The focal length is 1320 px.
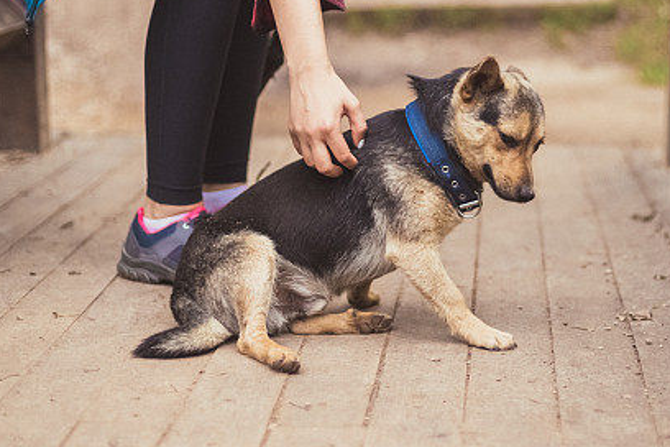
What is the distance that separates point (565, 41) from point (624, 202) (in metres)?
3.87

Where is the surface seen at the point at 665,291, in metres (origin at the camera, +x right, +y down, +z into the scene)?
(0.79, 0.16, 3.09)

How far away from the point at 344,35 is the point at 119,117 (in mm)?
1551

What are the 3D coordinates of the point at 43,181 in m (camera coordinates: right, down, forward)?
(-0.93, -0.14, 4.30)

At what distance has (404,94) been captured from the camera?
22.3ft

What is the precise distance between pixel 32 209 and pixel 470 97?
5.63 ft

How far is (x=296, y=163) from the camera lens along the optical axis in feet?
9.47

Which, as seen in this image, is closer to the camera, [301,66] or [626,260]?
[301,66]

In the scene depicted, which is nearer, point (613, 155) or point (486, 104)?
point (486, 104)

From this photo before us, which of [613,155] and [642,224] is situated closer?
[642,224]

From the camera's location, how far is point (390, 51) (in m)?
7.51

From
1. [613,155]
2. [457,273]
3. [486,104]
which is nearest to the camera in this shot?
[486,104]

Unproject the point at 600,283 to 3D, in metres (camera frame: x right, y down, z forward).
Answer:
(0.65, 0.15, 3.18)

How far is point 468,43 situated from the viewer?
758 cm

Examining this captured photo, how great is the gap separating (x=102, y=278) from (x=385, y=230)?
85 centimetres

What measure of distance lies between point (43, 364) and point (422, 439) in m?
0.85

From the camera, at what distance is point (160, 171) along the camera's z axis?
317cm

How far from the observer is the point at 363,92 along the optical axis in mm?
6944

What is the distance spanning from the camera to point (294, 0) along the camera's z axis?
8.52 ft

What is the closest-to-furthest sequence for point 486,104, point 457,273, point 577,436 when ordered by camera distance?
point 577,436, point 486,104, point 457,273

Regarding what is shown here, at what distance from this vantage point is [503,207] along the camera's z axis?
396 cm

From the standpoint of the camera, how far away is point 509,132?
2699 millimetres

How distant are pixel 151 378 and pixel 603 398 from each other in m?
0.86
